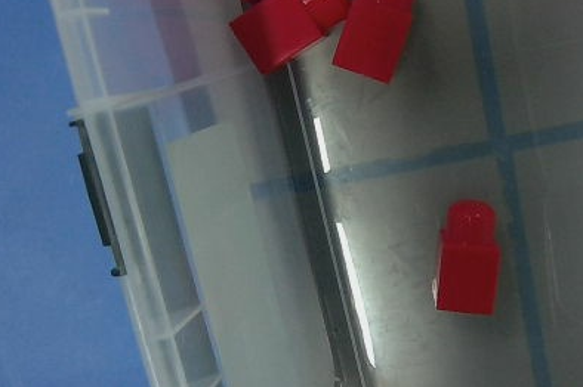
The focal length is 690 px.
The lone block, length end to end in metres?
Around 0.062 m
Quick one: is the lone block under 0.06 m wide? Answer yes or no.
Yes
From where this photo was taken, how far away is the lone block in metres?
Around 0.361 m
